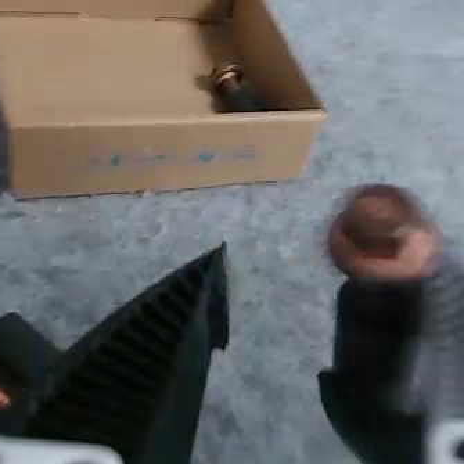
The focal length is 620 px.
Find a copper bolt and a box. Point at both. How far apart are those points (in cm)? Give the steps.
Copper bolt: at (384, 238), depth ~ 11.2 cm
Box: at (110, 35), depth ~ 36.8 cm
Gap in the image plane ~ 14.5 cm
Depth gap = 36.8 - 11.2 = 25.6 cm
Straight-line distance = sqrt(gap in the image plane**2 + depth gap**2) = sqrt(14.5**2 + 25.6**2) = 29.4 cm
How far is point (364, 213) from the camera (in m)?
0.115
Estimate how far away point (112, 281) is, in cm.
26.4
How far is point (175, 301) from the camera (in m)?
0.112
